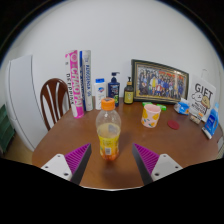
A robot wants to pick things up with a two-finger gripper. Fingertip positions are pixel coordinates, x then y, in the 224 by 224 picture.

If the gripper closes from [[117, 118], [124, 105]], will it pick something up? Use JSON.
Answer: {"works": false, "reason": "slips"}

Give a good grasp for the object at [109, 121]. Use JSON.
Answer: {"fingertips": [[95, 118], [115, 106]]}

